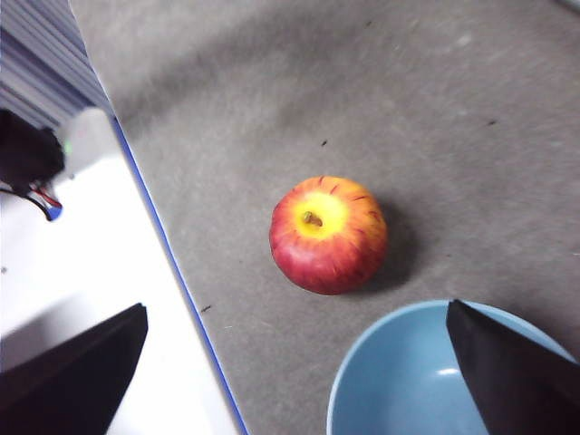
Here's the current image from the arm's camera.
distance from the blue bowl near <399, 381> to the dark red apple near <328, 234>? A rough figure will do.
About 9 centimeters apart.
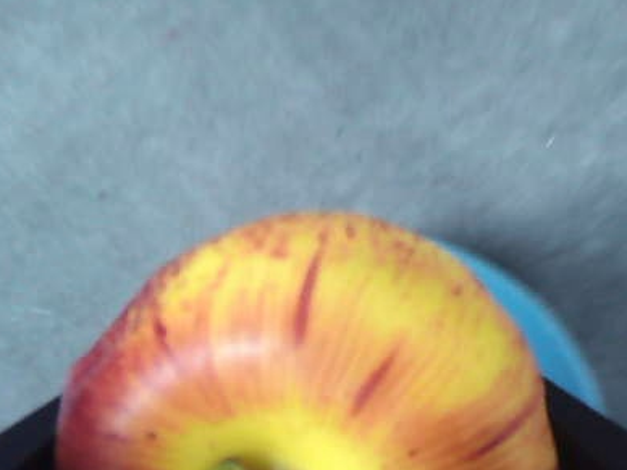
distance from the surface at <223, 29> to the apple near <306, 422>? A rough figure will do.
About 23 centimeters apart.
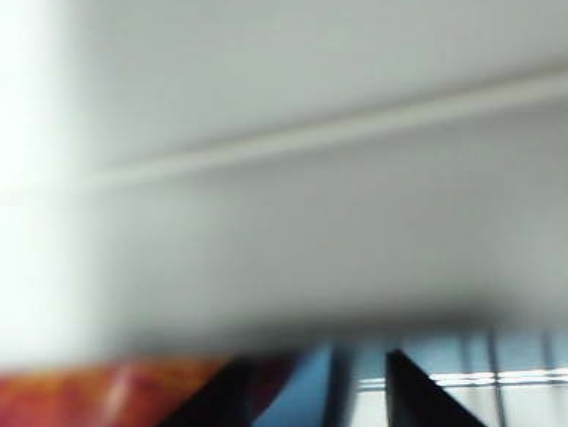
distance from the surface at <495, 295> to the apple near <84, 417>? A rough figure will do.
About 8 centimeters apart.
